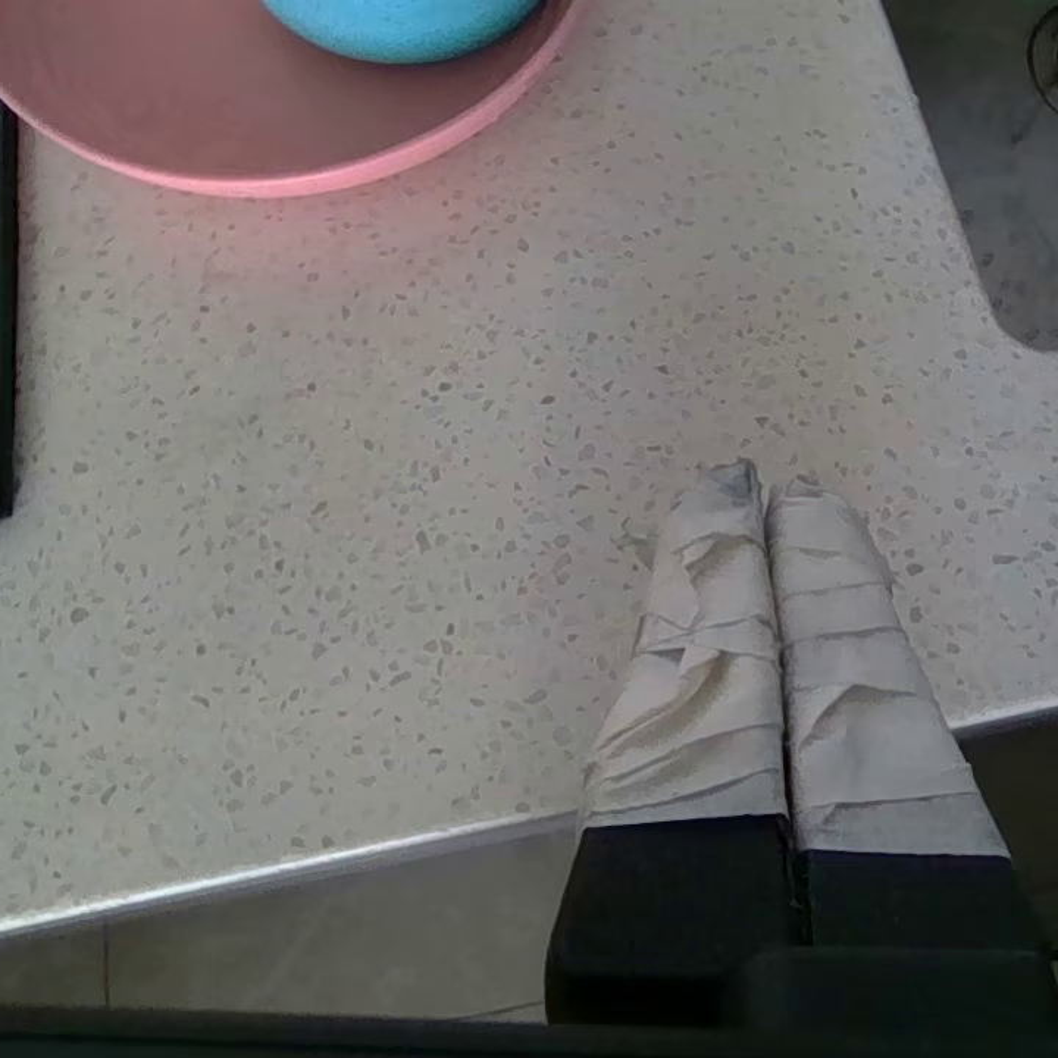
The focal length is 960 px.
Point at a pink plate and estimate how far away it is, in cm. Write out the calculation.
Location: (171, 85)
Opposite edges: (2, 98), (519, 98)
Span in the image = 519 − 2 = 517 px
Actual span ≈ 14.8 cm
Depth = focal length × actual span / span in the image = 960 × 14.8 / 517 = 27.5 cm
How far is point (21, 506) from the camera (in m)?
0.272
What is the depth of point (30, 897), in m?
0.243
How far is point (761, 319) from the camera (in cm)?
29.0
